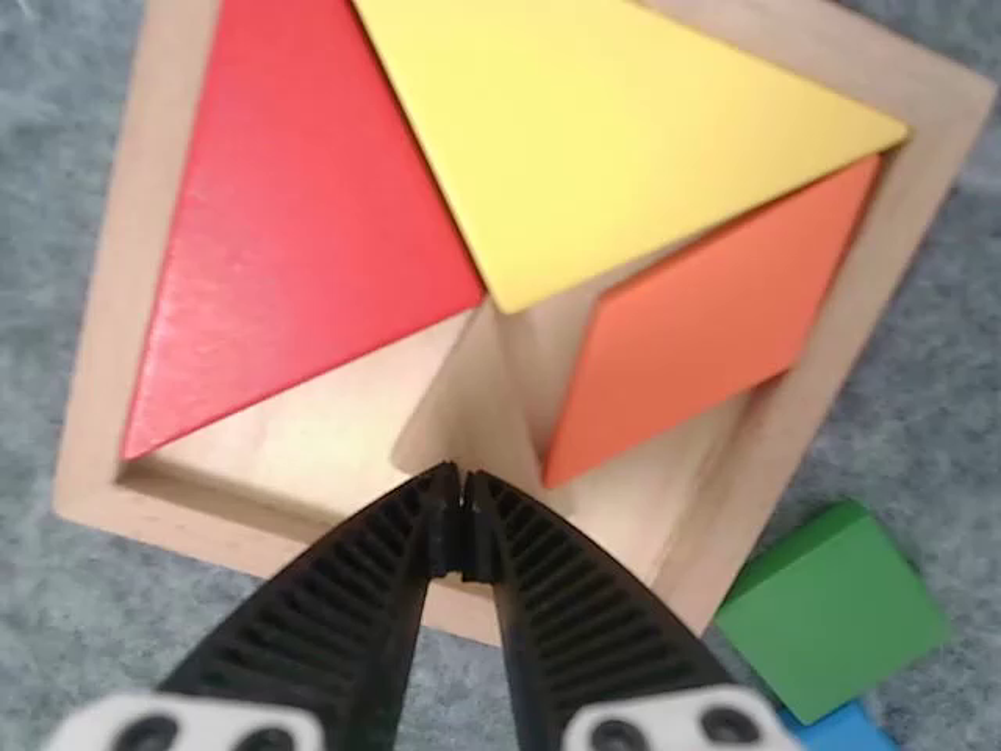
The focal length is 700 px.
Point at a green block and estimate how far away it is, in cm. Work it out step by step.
Position in the image: (829, 612)
Edge pixels: (751, 667), (906, 560)
Size in pixels = sqrt((906 - 751)^2 + (667 - 560)^2) = 188 px
Real size: about 3.6 cm
Distance from the camera = focal length * real size / size in pixels = 700 * 3.6 / 188 = 13.4 cm
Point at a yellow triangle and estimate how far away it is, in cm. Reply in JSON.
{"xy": [610, 127], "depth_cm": 10.8}
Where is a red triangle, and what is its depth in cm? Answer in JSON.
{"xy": [299, 235], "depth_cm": 11.1}
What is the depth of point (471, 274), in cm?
11.4
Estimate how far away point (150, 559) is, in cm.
13.9
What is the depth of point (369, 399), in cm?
12.9
